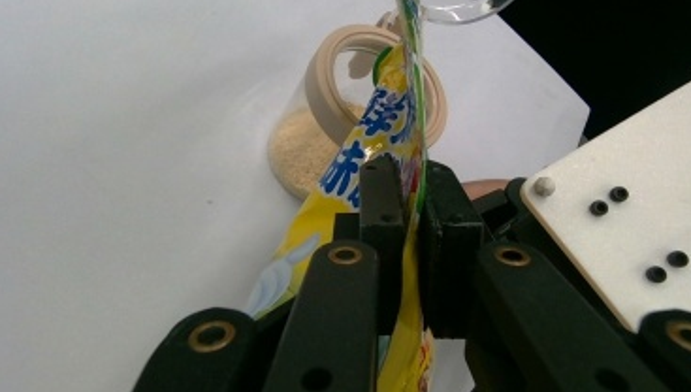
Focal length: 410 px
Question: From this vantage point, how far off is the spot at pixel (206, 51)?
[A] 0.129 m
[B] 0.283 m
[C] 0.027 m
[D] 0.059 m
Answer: B

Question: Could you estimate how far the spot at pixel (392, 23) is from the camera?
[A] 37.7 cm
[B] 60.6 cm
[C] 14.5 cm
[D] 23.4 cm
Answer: D

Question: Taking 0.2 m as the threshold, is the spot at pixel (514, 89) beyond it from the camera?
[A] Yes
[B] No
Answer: A

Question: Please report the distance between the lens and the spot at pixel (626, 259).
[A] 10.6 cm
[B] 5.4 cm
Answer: A

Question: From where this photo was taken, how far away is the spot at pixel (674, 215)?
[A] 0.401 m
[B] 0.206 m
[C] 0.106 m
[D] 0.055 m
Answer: C

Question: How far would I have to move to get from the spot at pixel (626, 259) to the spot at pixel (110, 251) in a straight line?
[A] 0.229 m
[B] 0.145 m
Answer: A

